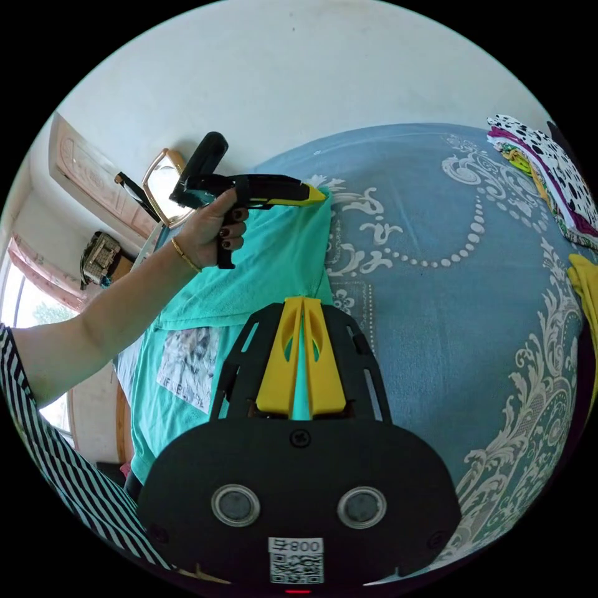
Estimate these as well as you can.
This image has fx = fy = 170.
the spot at pixel (447, 238) range from camera ... 17.6 centimetres
measured depth of the spot at pixel (326, 298) ... 21.9 centimetres
distance from camera to the spot at pixel (256, 304) ... 27.1 centimetres
the spot at pixel (343, 201) camera distance ... 28.6 centimetres
the spot at pixel (256, 304) distance from the spot at pixel (343, 201) ... 24.1 centimetres
